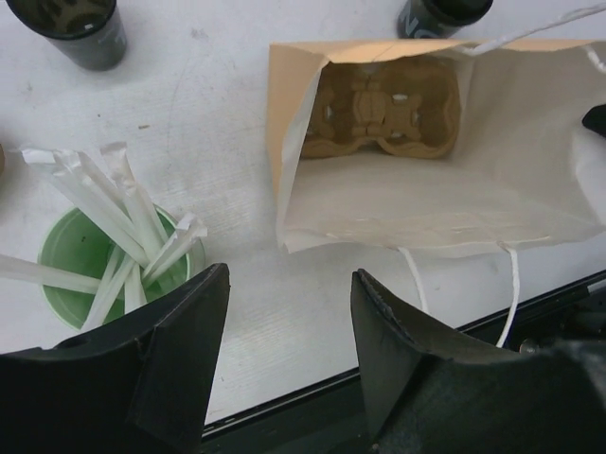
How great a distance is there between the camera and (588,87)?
0.249m

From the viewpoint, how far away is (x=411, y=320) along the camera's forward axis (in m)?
0.090

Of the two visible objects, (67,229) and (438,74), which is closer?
(67,229)

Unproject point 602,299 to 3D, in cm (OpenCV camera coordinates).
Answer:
(42.3, 9.6, 51.6)

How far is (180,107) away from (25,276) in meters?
0.261

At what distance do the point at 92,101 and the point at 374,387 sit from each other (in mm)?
445

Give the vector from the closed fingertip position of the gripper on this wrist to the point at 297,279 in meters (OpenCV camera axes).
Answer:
(0.001, 0.041, 0.297)

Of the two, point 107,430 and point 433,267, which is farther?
point 433,267

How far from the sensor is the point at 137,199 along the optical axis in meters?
0.250

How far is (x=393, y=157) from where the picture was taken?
1.315 feet

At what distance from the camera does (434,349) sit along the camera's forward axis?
70 mm

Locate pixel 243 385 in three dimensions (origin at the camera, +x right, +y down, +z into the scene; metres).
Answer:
(-0.066, 0.178, 0.428)

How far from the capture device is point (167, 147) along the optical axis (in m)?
0.426

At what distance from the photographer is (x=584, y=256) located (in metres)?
0.523

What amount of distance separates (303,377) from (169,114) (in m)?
0.346

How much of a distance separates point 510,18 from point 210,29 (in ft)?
1.370

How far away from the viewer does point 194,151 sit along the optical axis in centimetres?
43.2

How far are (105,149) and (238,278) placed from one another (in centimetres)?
24.3

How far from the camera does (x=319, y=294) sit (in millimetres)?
450

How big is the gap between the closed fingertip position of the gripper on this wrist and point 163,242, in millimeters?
188

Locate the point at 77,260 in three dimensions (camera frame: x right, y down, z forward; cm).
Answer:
(-19.3, 2.5, 31.8)

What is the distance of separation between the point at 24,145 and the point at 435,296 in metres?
0.510

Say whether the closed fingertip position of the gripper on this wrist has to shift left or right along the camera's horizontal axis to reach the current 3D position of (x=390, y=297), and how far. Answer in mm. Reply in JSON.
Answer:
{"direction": "right", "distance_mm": 31}

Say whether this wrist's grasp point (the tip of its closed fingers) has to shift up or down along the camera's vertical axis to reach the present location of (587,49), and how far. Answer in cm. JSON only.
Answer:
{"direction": "up", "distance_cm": 13.4}

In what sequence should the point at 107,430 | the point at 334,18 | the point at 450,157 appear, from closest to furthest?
the point at 107,430 < the point at 450,157 < the point at 334,18

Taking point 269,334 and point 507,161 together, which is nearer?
point 507,161

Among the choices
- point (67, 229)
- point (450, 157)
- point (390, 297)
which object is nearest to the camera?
point (390, 297)
